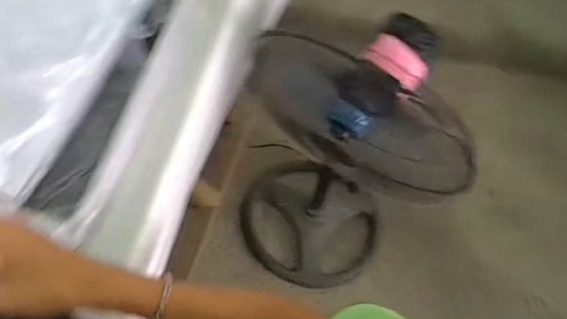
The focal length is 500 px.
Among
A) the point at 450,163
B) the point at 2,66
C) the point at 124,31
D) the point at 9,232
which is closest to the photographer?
the point at 9,232

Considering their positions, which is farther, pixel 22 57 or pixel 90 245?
pixel 22 57

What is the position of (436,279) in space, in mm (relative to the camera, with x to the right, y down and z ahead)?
(441, 349, 1521)

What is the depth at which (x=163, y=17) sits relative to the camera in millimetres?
654

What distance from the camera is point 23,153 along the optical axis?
0.498 m

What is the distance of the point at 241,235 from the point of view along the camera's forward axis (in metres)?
1.487

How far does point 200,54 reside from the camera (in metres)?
0.692

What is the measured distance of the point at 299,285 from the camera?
143.6 cm

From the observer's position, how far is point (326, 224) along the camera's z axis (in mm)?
1503

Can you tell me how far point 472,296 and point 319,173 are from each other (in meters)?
0.553

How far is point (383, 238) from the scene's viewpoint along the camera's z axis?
5.175 feet

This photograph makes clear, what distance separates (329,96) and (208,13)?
1.029 ft

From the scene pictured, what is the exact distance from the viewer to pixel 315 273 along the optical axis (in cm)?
146.1

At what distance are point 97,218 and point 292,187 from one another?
100.7 cm

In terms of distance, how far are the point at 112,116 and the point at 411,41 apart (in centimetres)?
51.7

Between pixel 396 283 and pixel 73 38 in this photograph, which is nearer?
pixel 73 38

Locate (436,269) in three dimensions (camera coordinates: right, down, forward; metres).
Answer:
(0.438, 0.321, 1.518)

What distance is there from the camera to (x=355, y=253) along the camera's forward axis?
1.516 m

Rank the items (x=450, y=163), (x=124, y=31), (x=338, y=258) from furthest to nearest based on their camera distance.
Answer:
(x=338, y=258) → (x=450, y=163) → (x=124, y=31)

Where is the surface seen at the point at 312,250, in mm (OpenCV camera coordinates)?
(80, 266, 1475)

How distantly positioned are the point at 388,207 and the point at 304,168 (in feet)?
0.931

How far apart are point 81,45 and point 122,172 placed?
0.177 metres
